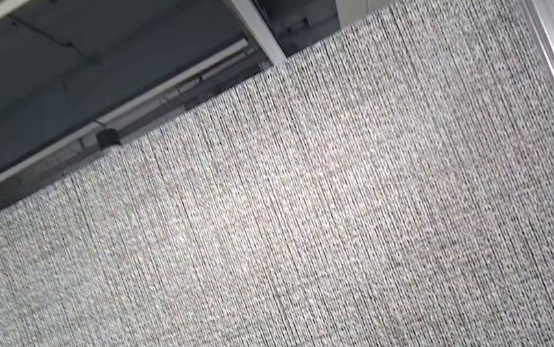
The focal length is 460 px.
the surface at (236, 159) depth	25.2 inches
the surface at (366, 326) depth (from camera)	23.1 inches
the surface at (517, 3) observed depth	22.7 inches
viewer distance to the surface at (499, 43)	22.7 inches
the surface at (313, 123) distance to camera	24.4 inches
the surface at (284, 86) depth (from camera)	24.9 inches
